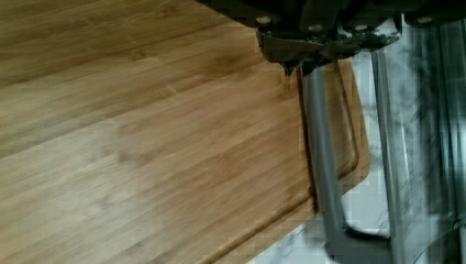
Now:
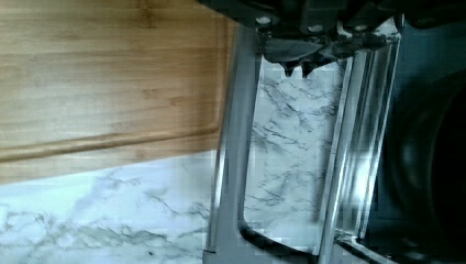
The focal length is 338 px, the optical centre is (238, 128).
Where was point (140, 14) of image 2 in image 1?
[286, 90]
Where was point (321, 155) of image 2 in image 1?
[424, 155]
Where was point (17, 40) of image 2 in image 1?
[212, 147]
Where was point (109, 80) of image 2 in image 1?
[280, 154]
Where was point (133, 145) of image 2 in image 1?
[310, 202]
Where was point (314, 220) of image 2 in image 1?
[436, 212]
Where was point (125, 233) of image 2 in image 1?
out of view
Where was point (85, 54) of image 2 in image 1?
[260, 139]
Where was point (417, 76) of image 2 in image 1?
out of view
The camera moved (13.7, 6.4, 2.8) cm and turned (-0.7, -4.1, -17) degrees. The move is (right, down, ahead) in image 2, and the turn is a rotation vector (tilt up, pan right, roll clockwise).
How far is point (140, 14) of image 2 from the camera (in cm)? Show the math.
Same point in image 1: (286, 90)
Lens distortion: small
With the camera's turn undone = (286, 90) rotated by (0.7, 4.1, 17) degrees = (321, 105)
Shift in x = 321 - 140 = 181 px
Pixels from centre = 321 - 238 = 83 px
Depth = (focal length * move right - pixels from centre * move ahead) / shift = (338 * 13.7 - 83 * 2.8) / 181 = (4630.6 - 232.4) / 181 = 4398.2 / 181 = 24.3 cm
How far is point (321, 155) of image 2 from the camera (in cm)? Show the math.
Same point in image 1: (424, 155)
Lens distortion: small
With the camera's turn undone = (424, 155) rotated by (0.7, 4.1, 17) degrees = (440, 211)
Shift in x = 440 - 321 = 119 px
Pixels from centre = 440 - 238 = 202 px
Depth = (focal length * move right - pixels from centre * move ahead) / shift = (338 * 13.7 - 202 * 2.8) / 119 = (4630.6 - 565.6) / 119 = 4065 / 119 = 34.2 cm
